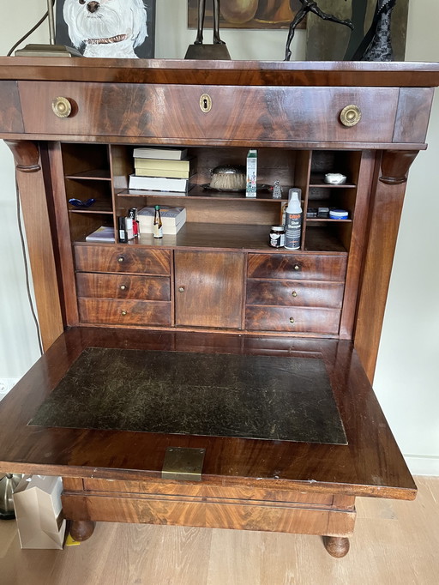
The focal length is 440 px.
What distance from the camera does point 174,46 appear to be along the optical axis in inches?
56.3

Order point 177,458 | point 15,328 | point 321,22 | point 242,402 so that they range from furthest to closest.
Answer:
point 15,328 > point 321,22 > point 242,402 > point 177,458

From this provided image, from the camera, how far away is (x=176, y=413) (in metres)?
1.03

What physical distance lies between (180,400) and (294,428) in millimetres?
285

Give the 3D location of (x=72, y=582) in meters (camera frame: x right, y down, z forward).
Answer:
(-0.44, 0.87, 1.30)

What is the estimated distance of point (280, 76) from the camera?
1.02m

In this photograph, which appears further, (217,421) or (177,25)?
(177,25)

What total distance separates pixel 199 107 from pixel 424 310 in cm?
118

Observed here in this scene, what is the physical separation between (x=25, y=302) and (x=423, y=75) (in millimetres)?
1649

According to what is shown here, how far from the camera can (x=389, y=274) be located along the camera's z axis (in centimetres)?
128

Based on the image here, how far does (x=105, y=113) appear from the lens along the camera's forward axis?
3.61 feet

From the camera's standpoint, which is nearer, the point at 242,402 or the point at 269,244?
the point at 242,402

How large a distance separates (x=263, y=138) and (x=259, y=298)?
1.58 feet

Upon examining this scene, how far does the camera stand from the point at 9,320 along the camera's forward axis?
1.90m

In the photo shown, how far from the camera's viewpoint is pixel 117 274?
1.38 metres

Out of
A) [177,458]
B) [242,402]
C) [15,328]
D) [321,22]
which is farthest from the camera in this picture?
[15,328]

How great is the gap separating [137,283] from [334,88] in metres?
0.78

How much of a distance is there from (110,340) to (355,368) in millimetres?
735

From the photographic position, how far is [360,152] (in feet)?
3.94

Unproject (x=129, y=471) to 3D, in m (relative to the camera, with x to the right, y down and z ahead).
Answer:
(-0.18, 0.36, 0.87)

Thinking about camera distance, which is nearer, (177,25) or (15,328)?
(177,25)

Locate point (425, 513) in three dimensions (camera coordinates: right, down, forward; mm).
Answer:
(773, 828, 1636)

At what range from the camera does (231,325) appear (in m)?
1.39
